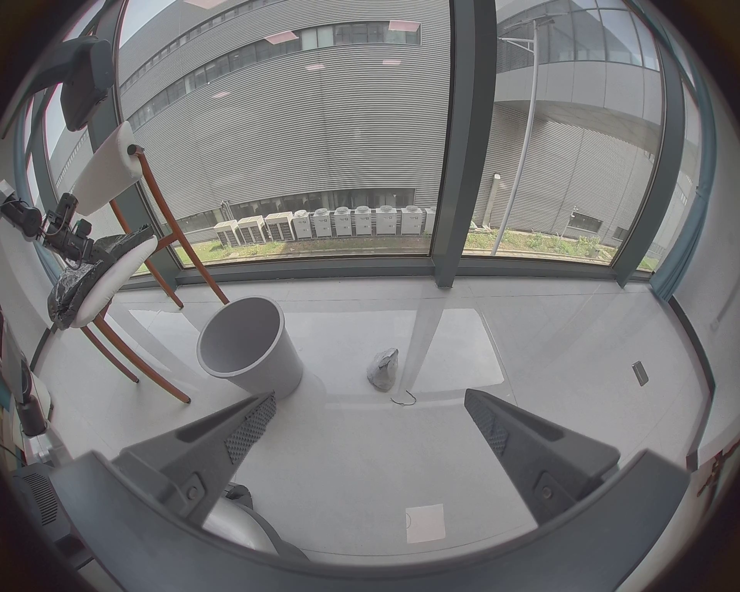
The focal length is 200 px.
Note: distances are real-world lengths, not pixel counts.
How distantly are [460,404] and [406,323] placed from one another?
32.1 centimetres

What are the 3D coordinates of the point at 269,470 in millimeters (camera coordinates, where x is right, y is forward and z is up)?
(-254, 376, -443)

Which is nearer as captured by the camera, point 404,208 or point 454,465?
point 454,465

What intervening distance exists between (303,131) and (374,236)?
0.49 m

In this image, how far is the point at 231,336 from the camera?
0.47 meters

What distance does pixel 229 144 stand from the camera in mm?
543

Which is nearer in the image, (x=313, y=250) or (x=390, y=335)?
(x=390, y=335)

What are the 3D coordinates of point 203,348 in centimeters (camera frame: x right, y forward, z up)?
(-38.2, 37.4, -12.0)

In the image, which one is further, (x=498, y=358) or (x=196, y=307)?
(x=196, y=307)

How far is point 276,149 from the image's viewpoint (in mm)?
580

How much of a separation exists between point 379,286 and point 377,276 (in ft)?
0.20

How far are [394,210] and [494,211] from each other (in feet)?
1.45

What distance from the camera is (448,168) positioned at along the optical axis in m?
0.60

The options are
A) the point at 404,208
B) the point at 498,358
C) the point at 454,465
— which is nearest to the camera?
the point at 454,465

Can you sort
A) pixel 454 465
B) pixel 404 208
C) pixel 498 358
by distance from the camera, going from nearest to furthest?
pixel 454 465 → pixel 498 358 → pixel 404 208

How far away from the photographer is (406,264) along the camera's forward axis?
0.84 m

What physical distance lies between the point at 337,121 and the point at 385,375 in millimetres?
832

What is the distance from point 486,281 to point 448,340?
405mm

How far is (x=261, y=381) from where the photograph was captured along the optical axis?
393 mm

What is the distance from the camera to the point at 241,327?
493 mm

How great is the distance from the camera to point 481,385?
522 millimetres

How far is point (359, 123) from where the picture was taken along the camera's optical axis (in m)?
0.54

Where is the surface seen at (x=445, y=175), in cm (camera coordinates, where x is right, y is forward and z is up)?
(28.2, 64.0, 44.4)
